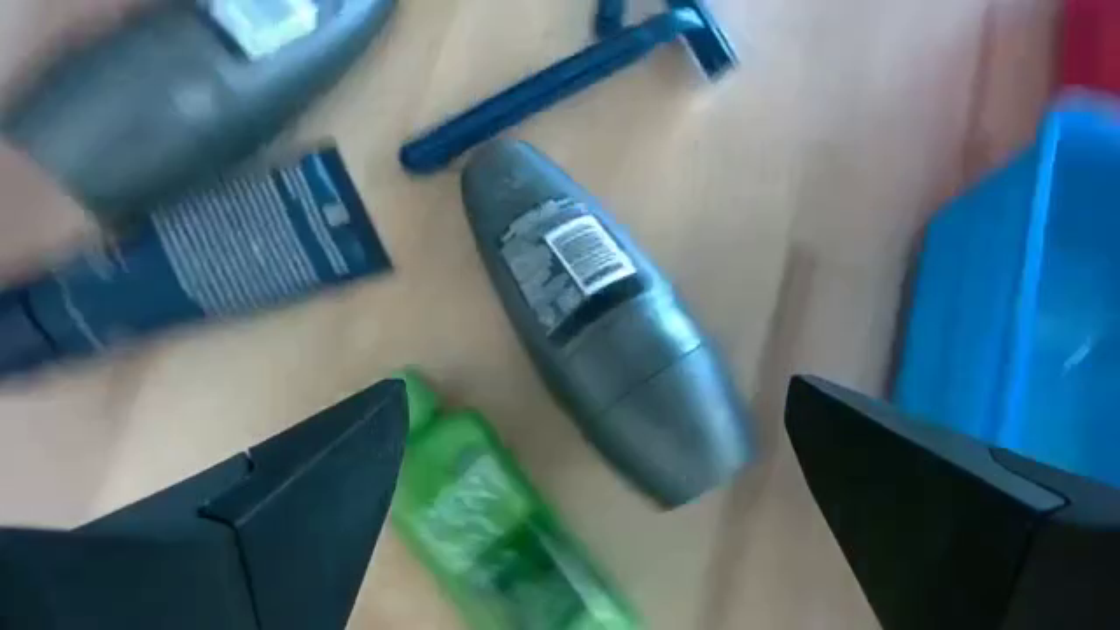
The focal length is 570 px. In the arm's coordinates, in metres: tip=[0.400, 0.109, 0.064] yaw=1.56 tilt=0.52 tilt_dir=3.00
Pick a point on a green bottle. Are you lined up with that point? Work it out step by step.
Green bottle: at (476, 524)
Spot straight below the gripper: (589, 408)
Offset right in the image ≈ -0.029 m
Offset up in the image ≈ -0.029 m
Image right, in the arm's axes = (cos(yaw), sin(yaw)) = (cos(1.56), sin(1.56)) = (0.011, 1.000)
Image up, in the arm's axes = (-sin(yaw), cos(yaw)) = (-1.000, 0.011)
Move = offset right * image right + offset up * image up = -0.029 * (0.011, 1.000) + (-0.029) * (-1.000, 0.011) = (0.029, -0.029) m
New position = tip + move = (0.400, 0.109) + (0.029, -0.029) = (0.429, 0.080) m
Length of the move = sqrt(0.029^2 + (-0.029)^2) = 0.041 m
Lined up (within 0.02 m)? 0.041 >= 0.02, so no
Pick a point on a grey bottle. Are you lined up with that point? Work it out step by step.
Grey bottle: at (623, 356)
Spot straight below the gripper: (589, 408)
Offset right in the image ≈ 0.008 m
Offset up in the image ≈ 0.013 m
Image right, in the arm's axes = (cos(yaw), sin(yaw)) = (cos(1.56), sin(1.56)) = (0.011, 1.000)
Image up, in the arm's axes = (-sin(yaw), cos(yaw)) = (-1.000, 0.011)
Move = offset right * image right + offset up * image up = 0.008 * (0.011, 1.000) + 0.013 * (-1.000, 0.011) = (-0.013, 0.008) m
New position = tip + move = (0.400, 0.109) + (-0.013, 0.008) = (0.387, 0.117) m
Length of the move = sqrt((-0.013)^2 + 0.008^2) = 0.015 m
Lined up (within 0.02 m)? 0.015 < 0.02, so yes
